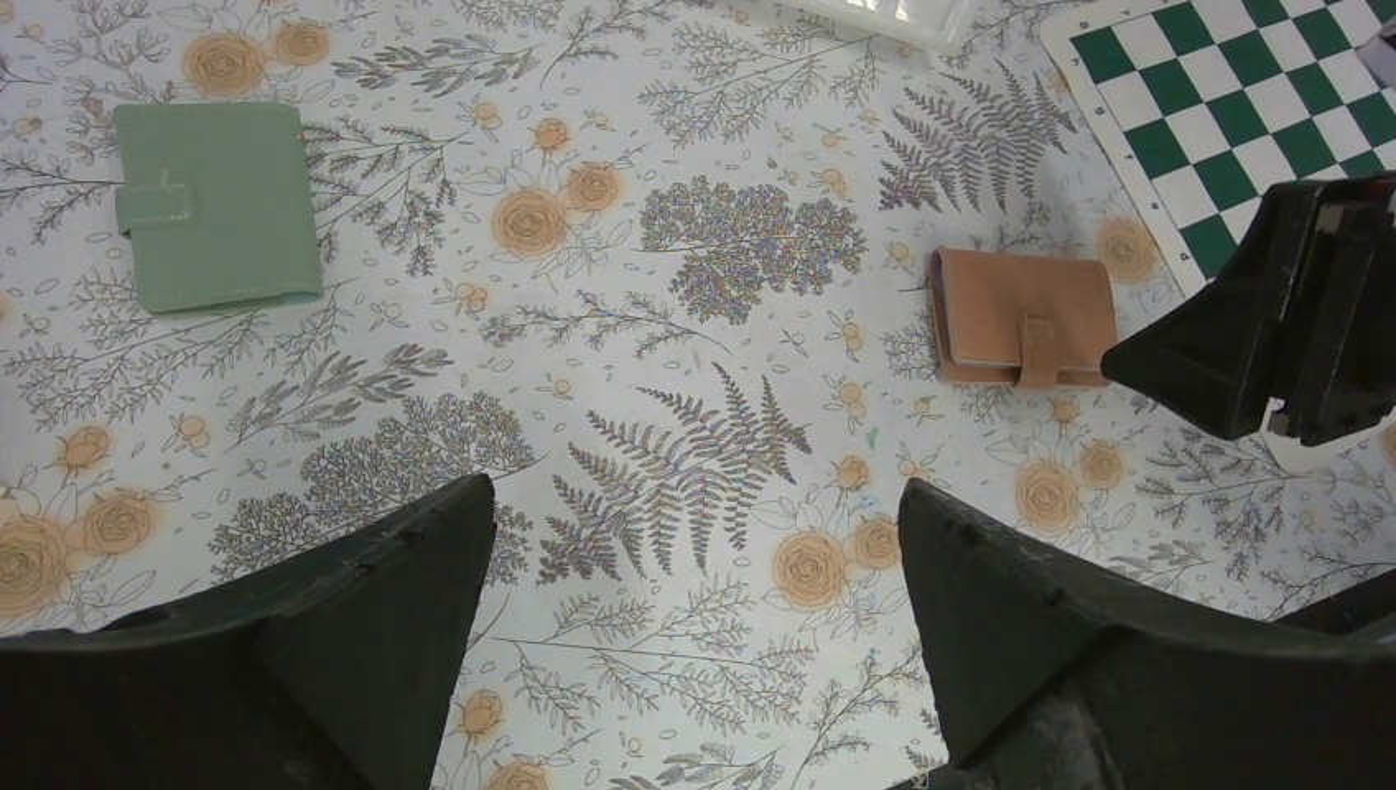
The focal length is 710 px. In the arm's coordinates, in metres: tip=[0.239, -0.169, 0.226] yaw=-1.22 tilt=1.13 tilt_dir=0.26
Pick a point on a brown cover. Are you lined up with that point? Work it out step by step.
Brown cover: at (1019, 305)
Where the gripper would land if lowered vertically: (621, 544)
Offset right in the image ≈ 0.219 m
Offset up in the image ≈ 0.133 m
Image right, in the arm's axes = (cos(yaw), sin(yaw)) = (cos(-1.22), sin(-1.22)) = (0.344, -0.939)
Image up, in the arm's axes = (-sin(yaw), cos(yaw)) = (0.939, 0.344)
Move = offset right · image right + offset up · image up = 0.219 · (0.344, -0.939) + 0.133 · (0.939, 0.344) = (0.200, -0.160) m
Goal = tip + move = (0.239, -0.169) + (0.200, -0.160) = (0.439, -0.329) m
Distance to move = √(0.200² + (-0.160)²) = 0.256 m
Lined up (within 0.02 m)? 0.256 ≥ 0.02, so no
